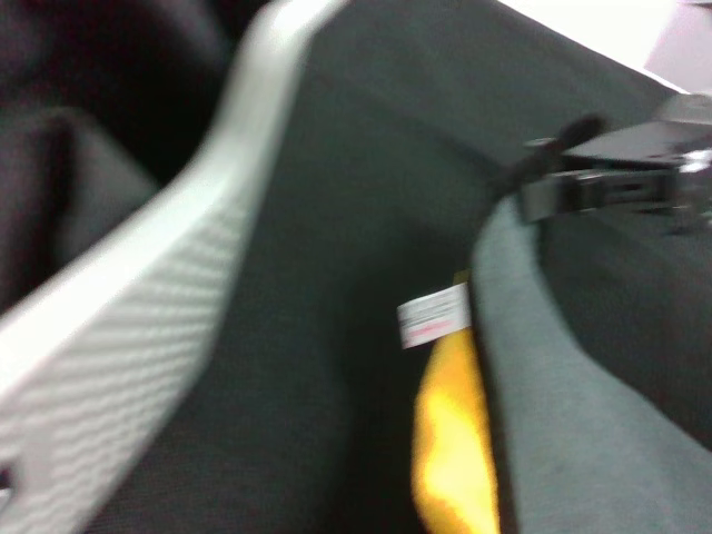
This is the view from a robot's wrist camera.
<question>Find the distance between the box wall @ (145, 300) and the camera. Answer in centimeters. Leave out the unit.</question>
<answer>18.1</answer>
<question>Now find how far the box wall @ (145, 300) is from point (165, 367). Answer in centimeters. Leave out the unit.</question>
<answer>6.0</answer>
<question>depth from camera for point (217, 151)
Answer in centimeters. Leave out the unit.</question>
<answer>16.9</answer>
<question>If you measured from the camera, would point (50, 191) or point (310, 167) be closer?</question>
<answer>point (50, 191)</answer>
